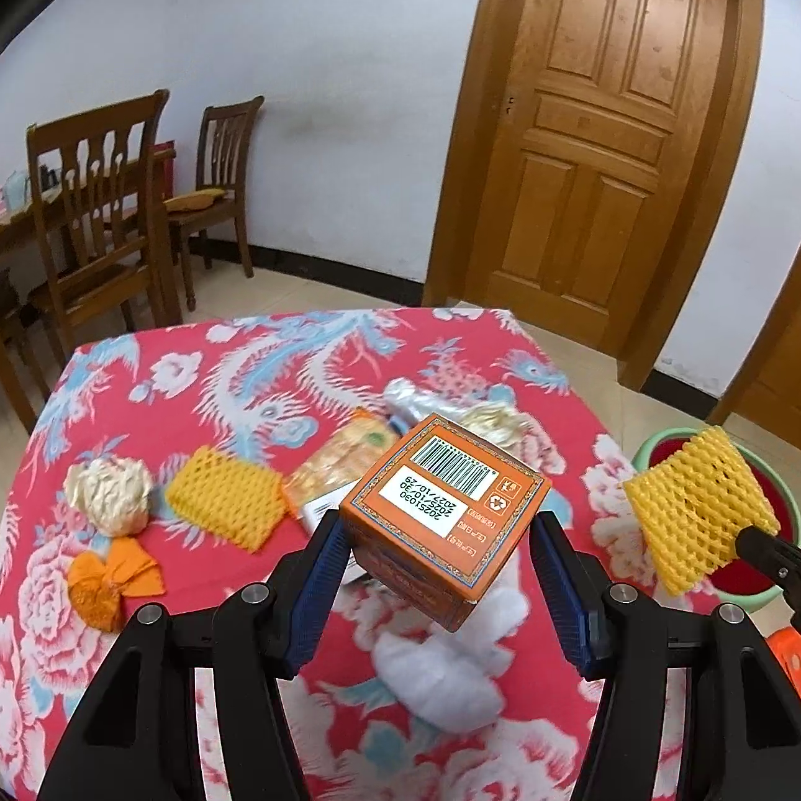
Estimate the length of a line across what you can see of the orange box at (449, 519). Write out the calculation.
Actual span ≈ 4.3 cm
Edge pixels: (373, 465), (505, 560)
Apparent span = √((505 - 373)² + (560 - 465)²) = 163 px
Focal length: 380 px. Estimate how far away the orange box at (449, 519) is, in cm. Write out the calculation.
Depth = focal length × actual span / apparent span = 380 × 4.3 / 163 = 10.0 cm
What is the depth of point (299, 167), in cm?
133.8
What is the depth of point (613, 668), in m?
0.054
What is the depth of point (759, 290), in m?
0.989
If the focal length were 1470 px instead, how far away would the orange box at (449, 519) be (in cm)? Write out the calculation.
Depth = focal length × actual span / apparent span = 1470 × 4.3 / 163 = 38.8 cm
